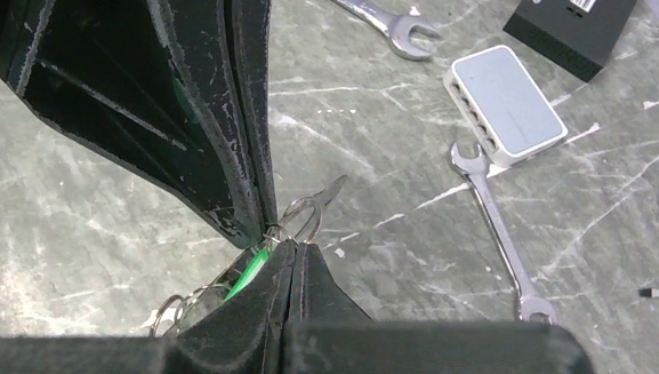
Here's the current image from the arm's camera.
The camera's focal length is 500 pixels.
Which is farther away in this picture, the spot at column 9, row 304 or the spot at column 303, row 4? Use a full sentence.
Of the spot at column 9, row 304 and the spot at column 303, row 4, the camera is farther from the spot at column 303, row 4.
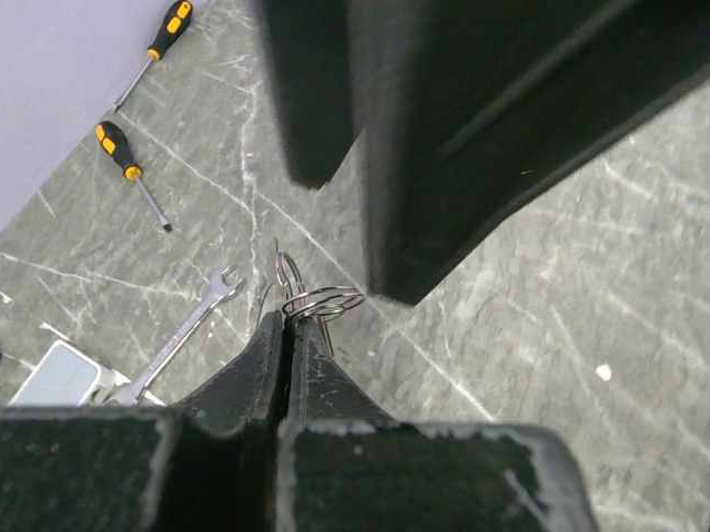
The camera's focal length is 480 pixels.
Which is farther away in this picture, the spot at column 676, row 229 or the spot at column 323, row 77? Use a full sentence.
Of the spot at column 676, row 229 and the spot at column 323, row 77, the camera is farther from the spot at column 676, row 229.
